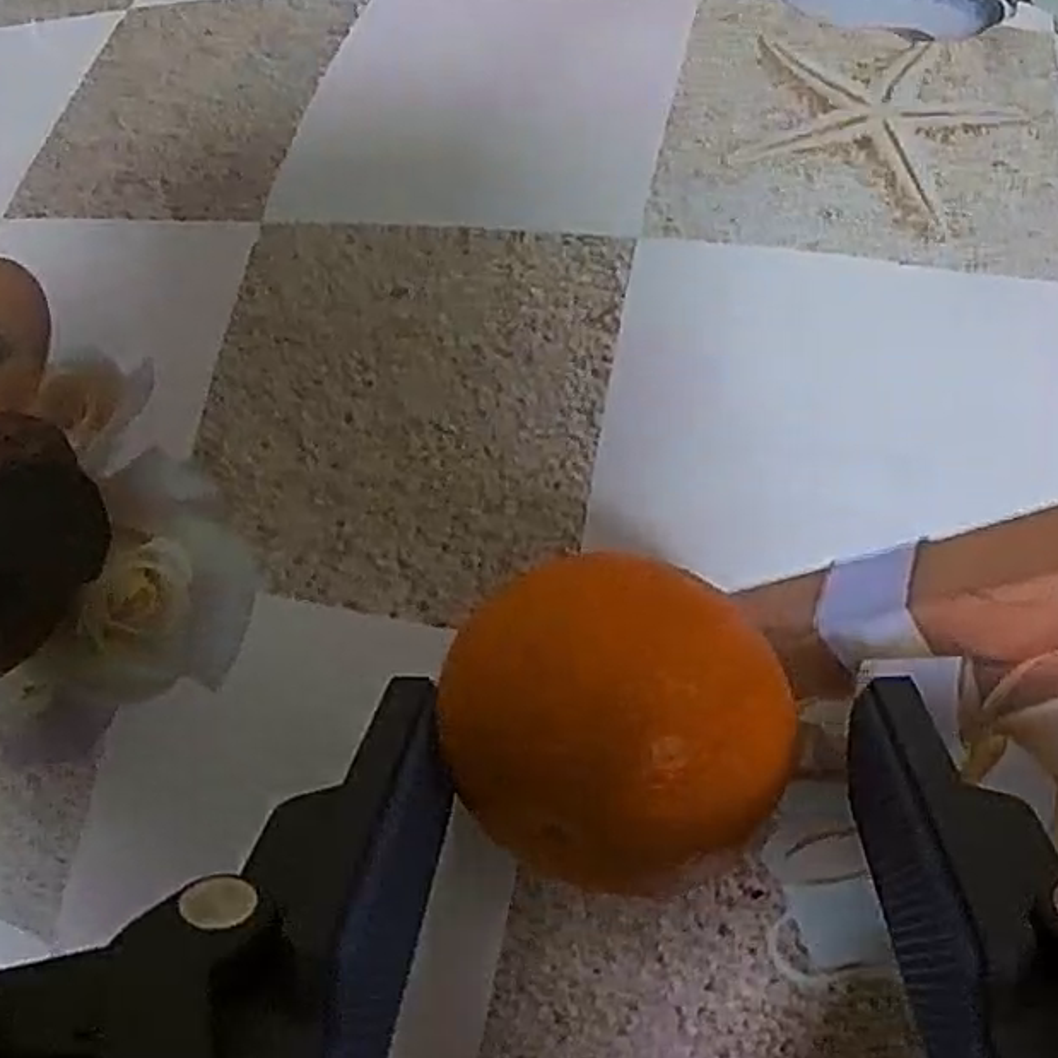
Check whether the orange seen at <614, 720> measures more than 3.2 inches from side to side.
No.
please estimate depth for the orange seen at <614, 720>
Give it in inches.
4.1
